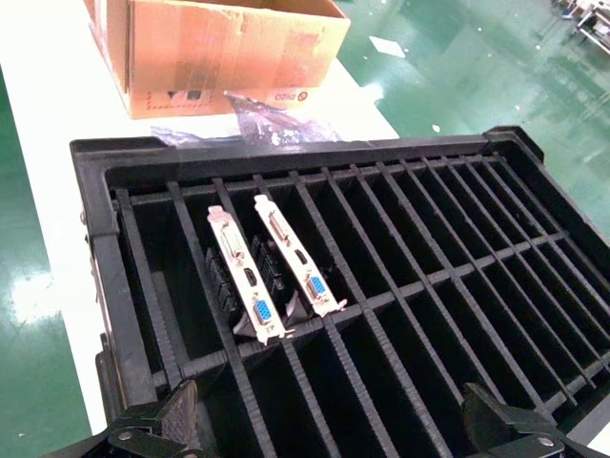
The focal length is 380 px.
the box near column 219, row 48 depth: 47.1cm
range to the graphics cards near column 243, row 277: 25.2cm
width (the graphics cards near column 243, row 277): 1.8cm
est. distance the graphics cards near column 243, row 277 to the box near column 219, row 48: 34.9cm
